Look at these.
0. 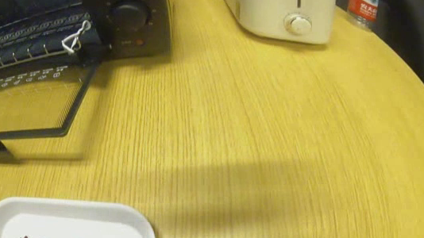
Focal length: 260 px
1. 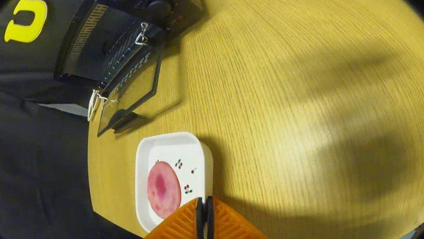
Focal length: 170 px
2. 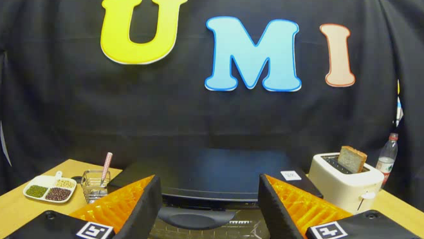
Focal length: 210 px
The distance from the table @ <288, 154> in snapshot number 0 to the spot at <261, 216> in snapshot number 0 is 0.064 metres.
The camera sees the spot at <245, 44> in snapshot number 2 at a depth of 0.689 metres.
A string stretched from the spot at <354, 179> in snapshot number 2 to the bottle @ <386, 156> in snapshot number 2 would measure 0.252 metres.
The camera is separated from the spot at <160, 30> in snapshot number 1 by 0.240 metres.
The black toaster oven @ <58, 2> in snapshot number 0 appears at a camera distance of 0.357 metres.
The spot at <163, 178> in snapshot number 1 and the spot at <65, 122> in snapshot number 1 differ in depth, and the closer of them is the spot at <163, 178> in snapshot number 1.
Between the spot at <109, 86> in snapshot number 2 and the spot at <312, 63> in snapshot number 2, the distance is 0.753 metres.
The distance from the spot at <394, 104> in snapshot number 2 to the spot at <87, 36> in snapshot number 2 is 1.306 metres.
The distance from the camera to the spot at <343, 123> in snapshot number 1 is 0.108 metres.
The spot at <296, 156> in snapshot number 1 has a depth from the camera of 0.129 metres.
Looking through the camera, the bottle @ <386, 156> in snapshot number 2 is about 0.452 metres away.
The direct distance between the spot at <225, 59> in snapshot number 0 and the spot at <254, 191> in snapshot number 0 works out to 0.178 metres.
